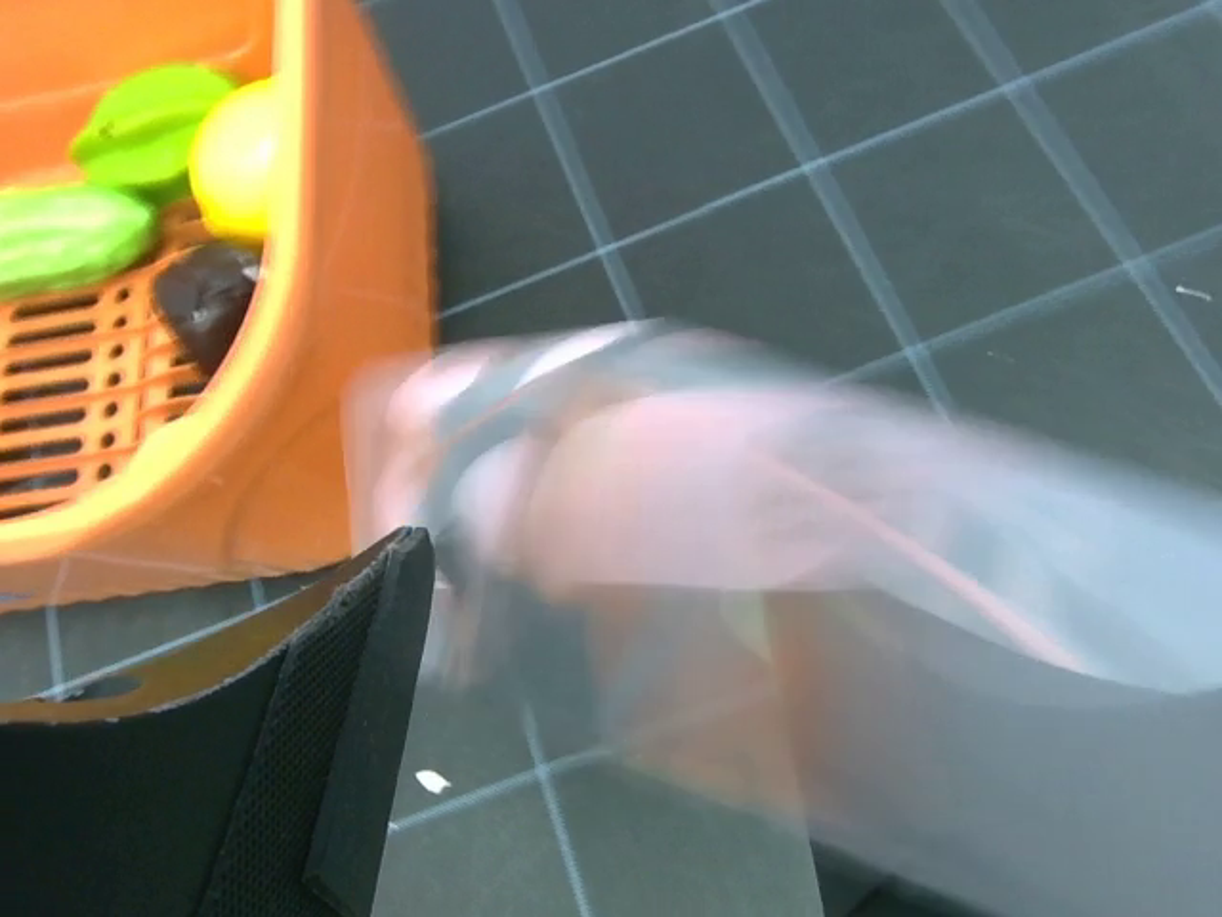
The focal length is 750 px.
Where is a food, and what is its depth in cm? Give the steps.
Pixel: (69, 237)
Edge pixels: (73, 186), (81, 285)
Size in pixels = √((81 − 73)² + (285 − 186)²) = 99 px
Real size ≈ 4.6 cm
Depth = focal length × real size ÷ size in pixels = 750 × 4.6 ÷ 99 = 34.8 cm
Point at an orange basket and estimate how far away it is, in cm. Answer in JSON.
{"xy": [149, 478], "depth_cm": 17.5}
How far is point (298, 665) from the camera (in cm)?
8.6
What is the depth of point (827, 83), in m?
0.376
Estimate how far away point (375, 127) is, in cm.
27.8
